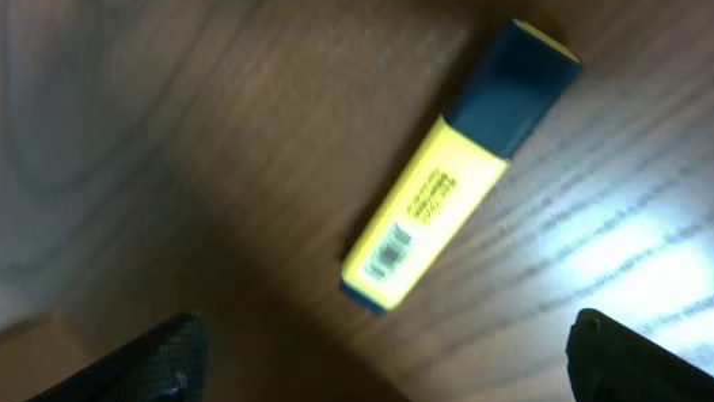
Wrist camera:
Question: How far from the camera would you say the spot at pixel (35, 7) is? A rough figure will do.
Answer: Roughly 18 cm from the viewpoint.

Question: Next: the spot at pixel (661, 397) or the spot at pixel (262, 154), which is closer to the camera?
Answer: The spot at pixel (661, 397) is nearer the lens.

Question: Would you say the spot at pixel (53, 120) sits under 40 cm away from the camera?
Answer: yes

